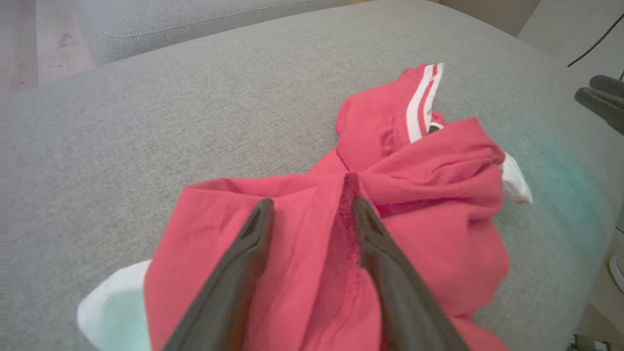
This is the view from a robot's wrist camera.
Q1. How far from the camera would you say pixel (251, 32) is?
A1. 11.9 inches

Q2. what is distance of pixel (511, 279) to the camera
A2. 6.3 inches

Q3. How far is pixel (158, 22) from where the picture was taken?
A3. 15.3 inches

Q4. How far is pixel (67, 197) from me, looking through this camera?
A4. 5.8 inches

